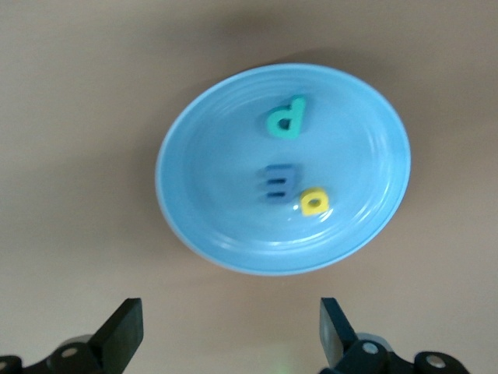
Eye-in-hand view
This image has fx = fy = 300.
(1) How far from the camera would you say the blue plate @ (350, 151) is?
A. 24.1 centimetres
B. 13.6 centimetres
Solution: A
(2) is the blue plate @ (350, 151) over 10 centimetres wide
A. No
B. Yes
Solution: B
